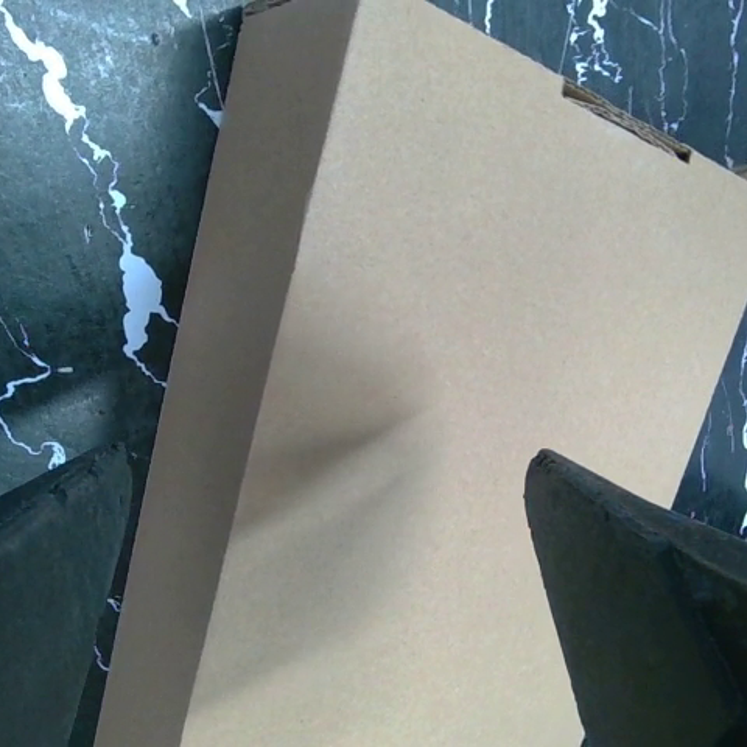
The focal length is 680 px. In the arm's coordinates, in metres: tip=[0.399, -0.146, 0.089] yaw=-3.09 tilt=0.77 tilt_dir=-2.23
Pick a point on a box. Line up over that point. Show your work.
Box: pixel (478, 256)
Spot straight below the gripper: (310, 448)
Error right in the image ≈ 0.046 m
Error up in the image ≈ 0.041 m
Image right, in the arm's axes = (cos(yaw), sin(yaw)) = (cos(-3.09), sin(-3.09)) = (-0.999, -0.052)
Image up, in the arm's axes = (-sin(yaw), cos(yaw)) = (0.052, -0.999)
Move = error right × image right + error up × image up = 0.046 × (-0.999, -0.052) + 0.041 × (0.052, -0.999) = (-0.044, -0.043) m
Target = tip + move = (0.399, -0.146) + (-0.044, -0.043) = (0.355, -0.189) m
Length of the move = √((-0.044)² + (-0.043)²) = 0.062 m
Lined up to begin with (within 0.02 m)? 0.062 ≥ 0.02, so no
